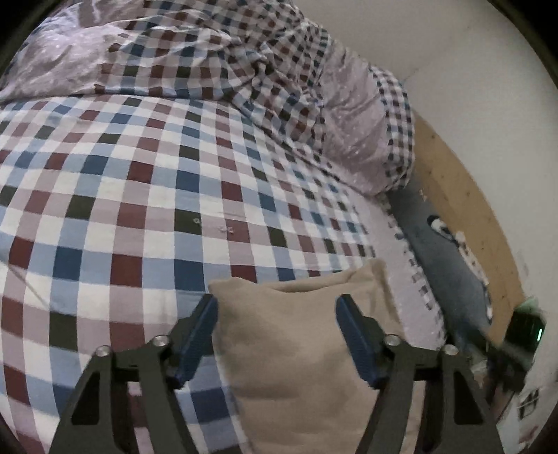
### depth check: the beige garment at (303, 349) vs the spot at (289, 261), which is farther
spot at (289, 261)

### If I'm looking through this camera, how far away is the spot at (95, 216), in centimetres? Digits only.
12.3

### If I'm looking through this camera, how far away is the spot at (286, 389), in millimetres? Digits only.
133

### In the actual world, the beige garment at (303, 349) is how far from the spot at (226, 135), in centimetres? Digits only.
29.0

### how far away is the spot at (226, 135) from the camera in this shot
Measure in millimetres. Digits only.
284

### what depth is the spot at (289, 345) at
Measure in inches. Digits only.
5.9

